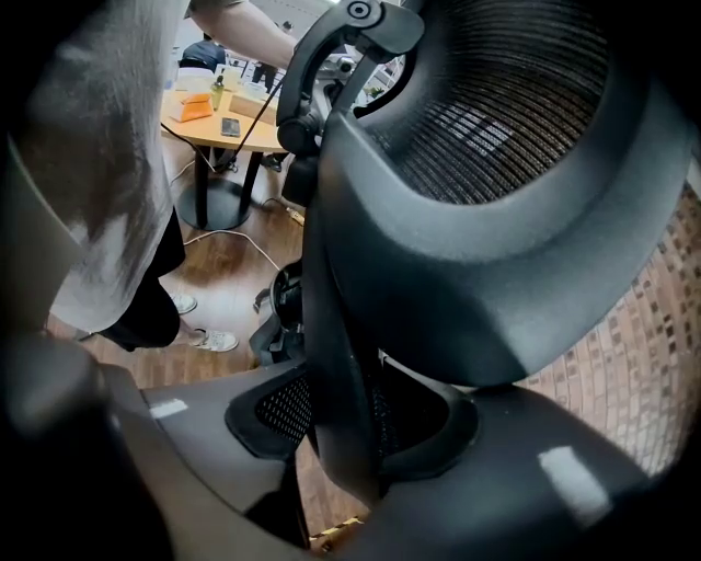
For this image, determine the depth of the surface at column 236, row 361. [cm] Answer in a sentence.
The surface at column 236, row 361 appears at a camera distance of 73 cm.
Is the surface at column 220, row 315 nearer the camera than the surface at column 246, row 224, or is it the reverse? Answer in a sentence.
Of the surface at column 220, row 315 and the surface at column 246, row 224, the shallower in depth is the surface at column 220, row 315.
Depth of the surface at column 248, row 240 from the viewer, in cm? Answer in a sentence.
The camera sees the surface at column 248, row 240 at a depth of 104 cm.
